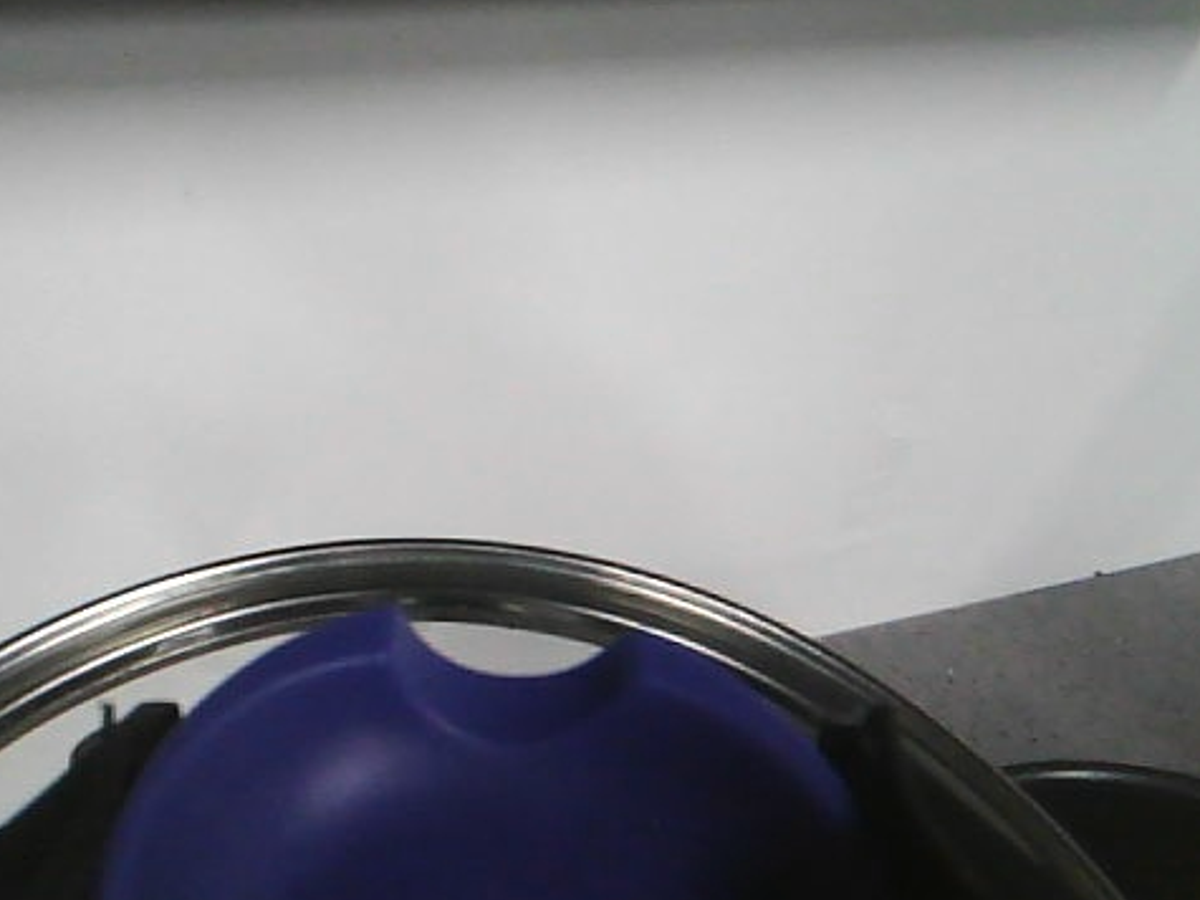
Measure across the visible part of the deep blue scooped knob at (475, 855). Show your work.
True span ≈ 5.6 cm
Edges: (109, 855), (872, 855)
Span in pixels = 872 − 109 = 763 px
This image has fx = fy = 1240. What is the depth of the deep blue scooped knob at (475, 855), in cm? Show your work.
Depth = focal length × true span / span in pixels = 1240 × 5.6 / 763 = 9.1 cm
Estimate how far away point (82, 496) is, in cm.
38.6
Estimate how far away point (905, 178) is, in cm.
43.4
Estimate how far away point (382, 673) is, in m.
0.101
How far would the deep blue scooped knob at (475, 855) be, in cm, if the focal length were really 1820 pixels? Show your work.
Depth = focal length × true span / span in pixels = 1820 × 5.6 / 763 = 13.4 cm
